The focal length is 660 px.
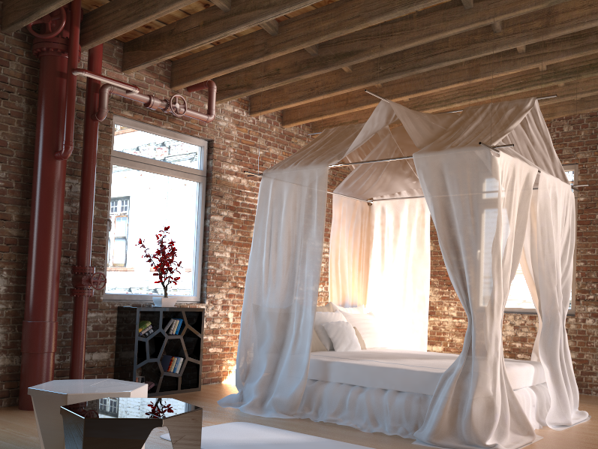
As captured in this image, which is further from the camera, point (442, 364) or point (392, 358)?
point (392, 358)

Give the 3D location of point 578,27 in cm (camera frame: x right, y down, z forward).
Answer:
(231, -162, 551)

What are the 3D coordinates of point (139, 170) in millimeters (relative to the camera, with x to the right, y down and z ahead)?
(-1596, -541, 6737)

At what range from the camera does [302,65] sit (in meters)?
6.62

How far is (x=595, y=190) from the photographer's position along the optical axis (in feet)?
24.8

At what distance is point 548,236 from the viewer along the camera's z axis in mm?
5494

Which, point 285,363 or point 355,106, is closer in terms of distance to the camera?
point 285,363

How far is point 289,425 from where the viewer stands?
16.6 feet

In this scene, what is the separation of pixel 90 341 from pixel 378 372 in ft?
9.00

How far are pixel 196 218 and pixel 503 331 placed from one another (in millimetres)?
3979

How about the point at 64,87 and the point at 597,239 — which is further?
the point at 597,239

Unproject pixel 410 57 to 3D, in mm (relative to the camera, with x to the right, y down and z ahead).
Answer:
(1078, -1622, 6525)

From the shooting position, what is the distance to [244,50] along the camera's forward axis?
249 inches

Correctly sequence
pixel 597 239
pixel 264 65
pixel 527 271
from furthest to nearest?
pixel 597 239 → pixel 264 65 → pixel 527 271

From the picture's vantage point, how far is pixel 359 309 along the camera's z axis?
7159mm

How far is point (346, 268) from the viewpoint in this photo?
6.99 m

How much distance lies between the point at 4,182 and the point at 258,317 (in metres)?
2.40

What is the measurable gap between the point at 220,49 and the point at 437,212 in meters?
2.91

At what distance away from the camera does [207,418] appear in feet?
17.2

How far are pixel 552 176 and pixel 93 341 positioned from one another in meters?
4.34

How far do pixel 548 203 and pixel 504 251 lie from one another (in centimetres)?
92

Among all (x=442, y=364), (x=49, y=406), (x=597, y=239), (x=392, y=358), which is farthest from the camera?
(x=597, y=239)

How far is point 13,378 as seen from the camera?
5.54 metres
